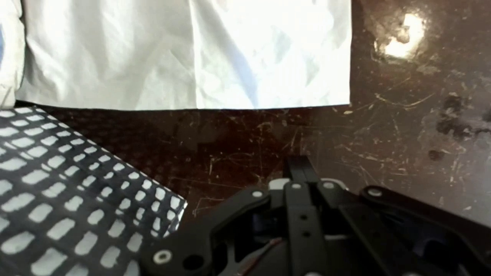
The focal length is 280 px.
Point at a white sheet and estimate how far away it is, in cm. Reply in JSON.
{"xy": [130, 55], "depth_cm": 16.9}
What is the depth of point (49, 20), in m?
0.160
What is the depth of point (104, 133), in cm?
18.0
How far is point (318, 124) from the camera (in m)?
0.190
